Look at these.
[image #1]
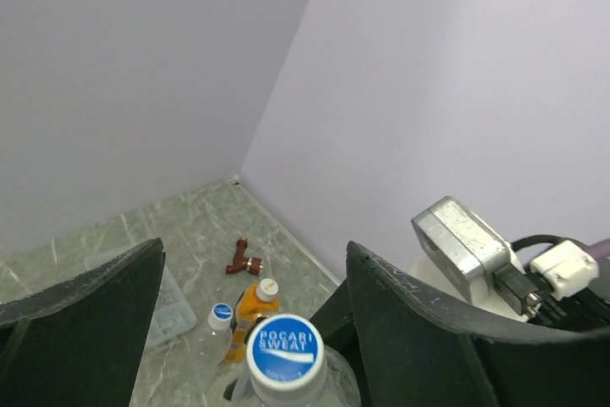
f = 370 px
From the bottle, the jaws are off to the left as seen in the photo.
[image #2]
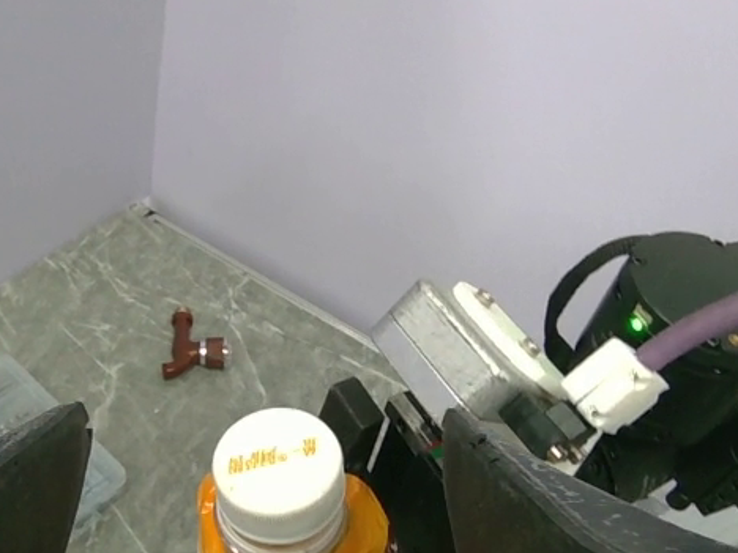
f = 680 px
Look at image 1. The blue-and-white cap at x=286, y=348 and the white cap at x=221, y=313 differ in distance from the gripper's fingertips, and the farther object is the white cap.
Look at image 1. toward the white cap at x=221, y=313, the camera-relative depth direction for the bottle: farther
